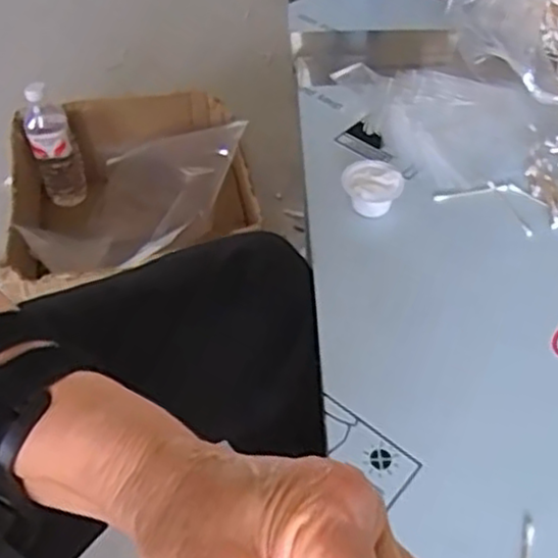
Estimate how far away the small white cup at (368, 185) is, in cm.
63.7
